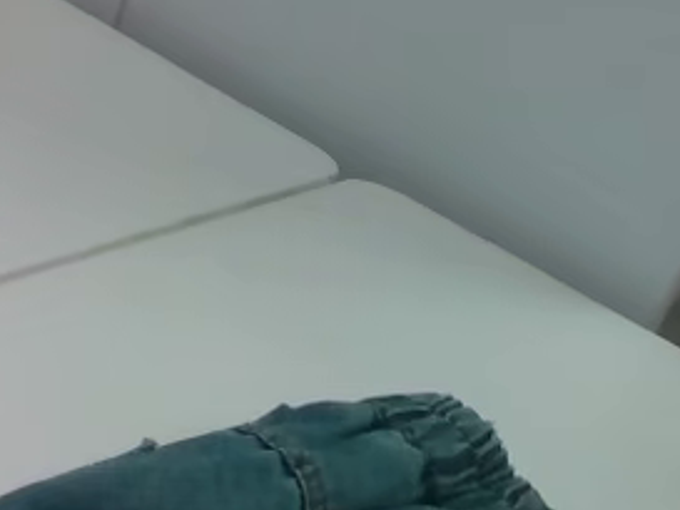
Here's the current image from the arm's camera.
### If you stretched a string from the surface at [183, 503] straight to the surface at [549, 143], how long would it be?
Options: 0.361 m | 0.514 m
0.514 m

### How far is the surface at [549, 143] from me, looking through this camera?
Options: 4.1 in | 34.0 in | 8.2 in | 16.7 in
34.0 in

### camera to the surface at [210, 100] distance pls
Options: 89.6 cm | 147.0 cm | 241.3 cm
89.6 cm

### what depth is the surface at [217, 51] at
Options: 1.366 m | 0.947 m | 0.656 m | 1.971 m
0.947 m

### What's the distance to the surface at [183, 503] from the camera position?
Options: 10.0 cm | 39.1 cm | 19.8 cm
39.1 cm

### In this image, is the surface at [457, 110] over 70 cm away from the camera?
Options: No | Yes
Yes

